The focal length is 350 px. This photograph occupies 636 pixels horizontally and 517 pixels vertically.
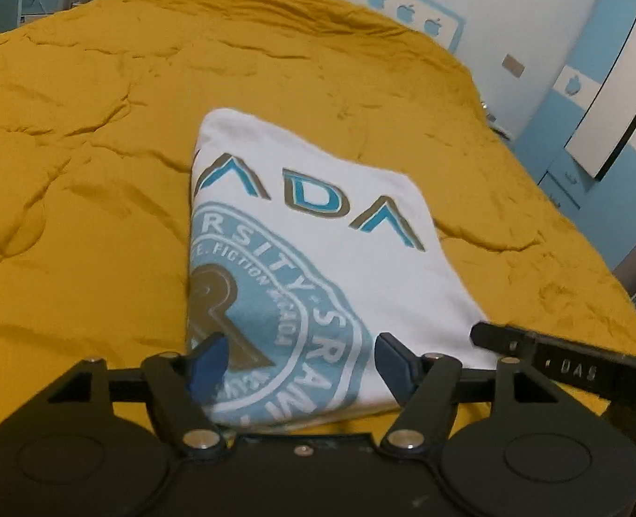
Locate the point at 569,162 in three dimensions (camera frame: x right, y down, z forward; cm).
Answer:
(145.2, -54.5, 157.1)

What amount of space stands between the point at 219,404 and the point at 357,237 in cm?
18.5

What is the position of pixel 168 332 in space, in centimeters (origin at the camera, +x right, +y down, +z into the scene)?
(-8.8, 4.4, 18.9)

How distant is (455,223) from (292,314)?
12.52 inches

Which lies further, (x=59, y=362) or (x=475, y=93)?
(x=475, y=93)

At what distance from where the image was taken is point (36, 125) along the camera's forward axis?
0.25 m

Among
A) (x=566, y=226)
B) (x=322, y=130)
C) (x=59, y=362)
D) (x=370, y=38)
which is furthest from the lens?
(x=370, y=38)

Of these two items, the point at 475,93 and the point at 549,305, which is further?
the point at 475,93

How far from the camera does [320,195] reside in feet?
1.09

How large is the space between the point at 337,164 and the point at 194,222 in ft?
0.68

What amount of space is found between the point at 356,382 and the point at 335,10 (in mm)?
1469

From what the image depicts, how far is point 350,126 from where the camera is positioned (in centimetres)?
54.8

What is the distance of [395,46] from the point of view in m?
1.30

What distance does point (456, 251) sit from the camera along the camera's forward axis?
395 mm

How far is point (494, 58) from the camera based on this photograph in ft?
5.36

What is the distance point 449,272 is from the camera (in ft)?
0.99

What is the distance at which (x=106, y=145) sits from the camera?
288 mm

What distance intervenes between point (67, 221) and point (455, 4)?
6.671 feet

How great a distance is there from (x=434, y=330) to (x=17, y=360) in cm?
26.6

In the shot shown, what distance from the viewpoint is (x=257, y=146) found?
14.03 inches

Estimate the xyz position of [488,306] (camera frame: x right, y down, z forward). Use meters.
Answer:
(0.180, 0.051, 0.336)

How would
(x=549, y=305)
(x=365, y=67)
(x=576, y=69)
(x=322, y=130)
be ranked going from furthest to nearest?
(x=576, y=69) → (x=365, y=67) → (x=322, y=130) → (x=549, y=305)

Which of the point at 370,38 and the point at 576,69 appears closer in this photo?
the point at 370,38
